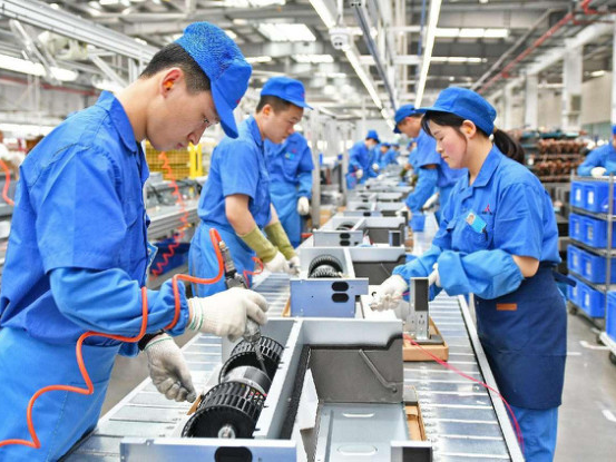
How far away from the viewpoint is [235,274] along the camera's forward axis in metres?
1.63

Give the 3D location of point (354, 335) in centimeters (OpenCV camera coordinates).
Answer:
(13, 29, 157)

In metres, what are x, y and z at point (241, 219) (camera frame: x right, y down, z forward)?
(-0.31, -0.05, 2.70)

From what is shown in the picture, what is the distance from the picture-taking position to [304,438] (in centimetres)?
130

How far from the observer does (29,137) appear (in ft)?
22.3

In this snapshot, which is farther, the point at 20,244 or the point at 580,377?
the point at 580,377

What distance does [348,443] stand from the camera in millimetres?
1492

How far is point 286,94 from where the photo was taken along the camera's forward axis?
9.19 ft

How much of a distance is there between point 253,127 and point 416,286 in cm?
132

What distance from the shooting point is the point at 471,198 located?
2.06 metres

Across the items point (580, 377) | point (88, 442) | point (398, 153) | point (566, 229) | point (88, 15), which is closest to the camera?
point (88, 442)

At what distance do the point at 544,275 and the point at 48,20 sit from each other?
9.14 ft

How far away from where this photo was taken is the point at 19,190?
1205 millimetres

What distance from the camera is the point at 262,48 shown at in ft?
40.5

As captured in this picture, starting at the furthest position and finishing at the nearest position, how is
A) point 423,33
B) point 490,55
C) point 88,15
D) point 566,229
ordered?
point 490,55 > point 88,15 > point 566,229 > point 423,33

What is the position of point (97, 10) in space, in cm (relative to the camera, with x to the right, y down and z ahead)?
(-344, -361, 942)

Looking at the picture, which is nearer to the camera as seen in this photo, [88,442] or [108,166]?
[108,166]

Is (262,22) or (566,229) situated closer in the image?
(566,229)

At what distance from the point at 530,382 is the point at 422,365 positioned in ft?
1.20

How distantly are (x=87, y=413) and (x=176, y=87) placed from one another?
78cm

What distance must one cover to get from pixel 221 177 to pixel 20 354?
1658 mm

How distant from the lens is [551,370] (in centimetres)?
195

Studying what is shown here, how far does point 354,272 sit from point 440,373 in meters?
0.79
